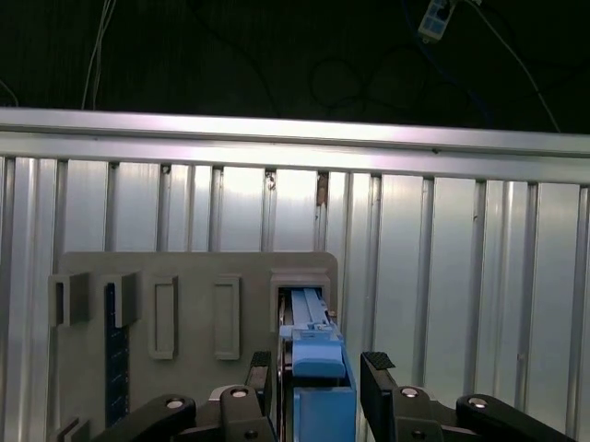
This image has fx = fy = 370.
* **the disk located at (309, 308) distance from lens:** 8 inches
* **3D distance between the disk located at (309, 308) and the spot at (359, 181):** 5 inches
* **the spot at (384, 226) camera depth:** 11 inches
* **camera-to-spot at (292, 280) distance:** 9 inches
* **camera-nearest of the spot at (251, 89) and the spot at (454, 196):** the spot at (454, 196)
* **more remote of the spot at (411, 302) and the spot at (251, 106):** the spot at (251, 106)
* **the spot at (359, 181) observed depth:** 11 inches
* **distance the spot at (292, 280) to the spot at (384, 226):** 4 inches
